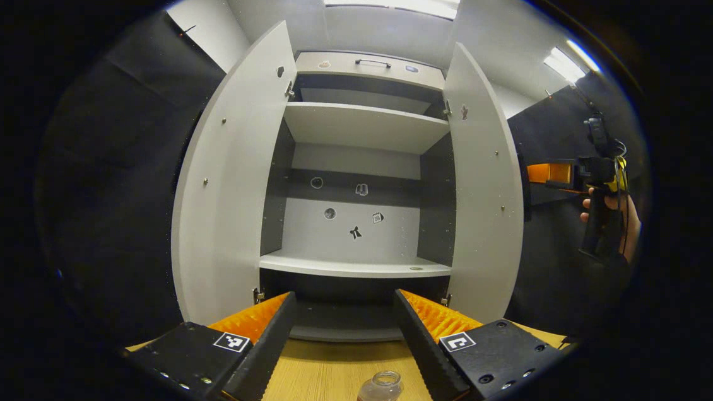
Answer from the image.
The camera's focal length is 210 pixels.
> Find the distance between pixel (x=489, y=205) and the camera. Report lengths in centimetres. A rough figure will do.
The range from the camera to pixel (x=489, y=205) is 33 cm.
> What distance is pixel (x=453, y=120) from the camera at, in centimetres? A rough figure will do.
The depth of pixel (x=453, y=120) is 46 cm.
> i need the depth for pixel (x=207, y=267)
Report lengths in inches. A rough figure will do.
Measured from the camera, pixel (x=207, y=267) is 7 in away.
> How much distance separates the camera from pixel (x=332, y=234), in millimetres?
Along the camera's viewing axis, pixel (x=332, y=234) is 678 mm out.
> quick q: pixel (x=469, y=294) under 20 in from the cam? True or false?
true
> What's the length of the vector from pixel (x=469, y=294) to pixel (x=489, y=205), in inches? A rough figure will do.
The straight-line distance between pixel (x=469, y=294) and pixel (x=489, y=205) is 8 in.
